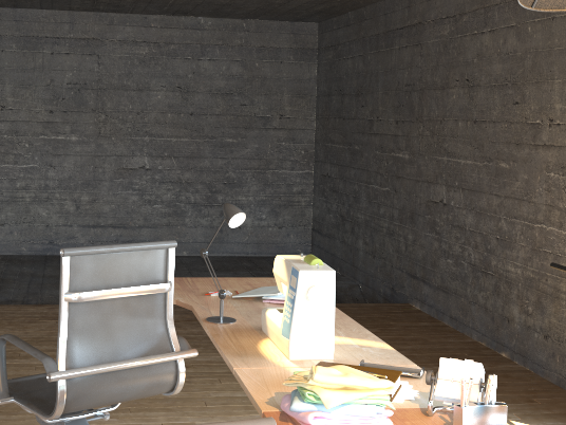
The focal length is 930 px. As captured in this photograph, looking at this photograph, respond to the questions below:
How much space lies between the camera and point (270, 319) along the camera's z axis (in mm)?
3002

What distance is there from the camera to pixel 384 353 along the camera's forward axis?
2906mm

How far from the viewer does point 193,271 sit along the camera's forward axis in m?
9.20

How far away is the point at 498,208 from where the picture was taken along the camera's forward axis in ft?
19.9

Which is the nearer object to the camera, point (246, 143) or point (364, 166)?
point (364, 166)

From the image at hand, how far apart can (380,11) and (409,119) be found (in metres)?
1.24

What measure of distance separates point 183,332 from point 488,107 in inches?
98.8

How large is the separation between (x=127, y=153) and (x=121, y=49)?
1.12 meters

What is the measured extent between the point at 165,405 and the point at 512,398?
185cm

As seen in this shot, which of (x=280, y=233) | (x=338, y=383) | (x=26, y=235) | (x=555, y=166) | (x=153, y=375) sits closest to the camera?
(x=338, y=383)

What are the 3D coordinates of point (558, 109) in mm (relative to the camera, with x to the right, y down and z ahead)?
(1554, -588, 5361)

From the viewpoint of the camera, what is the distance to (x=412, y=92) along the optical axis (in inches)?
296

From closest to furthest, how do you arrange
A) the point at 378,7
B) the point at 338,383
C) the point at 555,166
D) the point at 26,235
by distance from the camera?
the point at 338,383, the point at 555,166, the point at 378,7, the point at 26,235

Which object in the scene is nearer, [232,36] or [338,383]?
[338,383]

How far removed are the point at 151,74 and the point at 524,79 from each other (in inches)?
201

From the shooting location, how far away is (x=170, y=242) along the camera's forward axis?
10.4ft

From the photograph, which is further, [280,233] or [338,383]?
[280,233]

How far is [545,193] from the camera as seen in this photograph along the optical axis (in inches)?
217

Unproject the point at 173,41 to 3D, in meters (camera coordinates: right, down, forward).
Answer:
(-1.18, -1.84, 9.90)

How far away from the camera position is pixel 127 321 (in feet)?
10.2

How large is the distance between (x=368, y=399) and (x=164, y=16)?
26.9 feet

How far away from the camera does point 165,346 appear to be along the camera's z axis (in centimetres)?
320

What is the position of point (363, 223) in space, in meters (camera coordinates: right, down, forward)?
(0.74, 0.10, 8.71)
